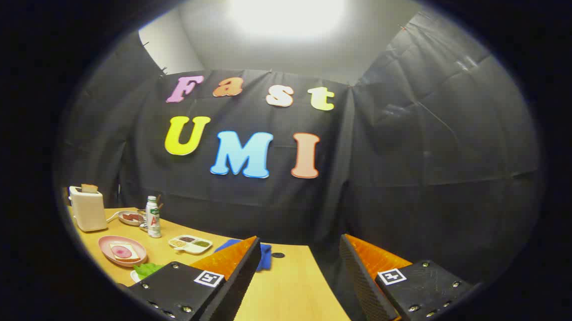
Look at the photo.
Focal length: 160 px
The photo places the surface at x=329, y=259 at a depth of 75.4 cm.
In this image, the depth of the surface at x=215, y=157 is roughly 83.7 cm.
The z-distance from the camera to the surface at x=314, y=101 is 96.9 cm.
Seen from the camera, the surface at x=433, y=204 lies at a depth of 30.0 cm.
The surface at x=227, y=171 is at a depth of 82.7 cm.
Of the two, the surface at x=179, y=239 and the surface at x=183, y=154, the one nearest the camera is the surface at x=179, y=239.
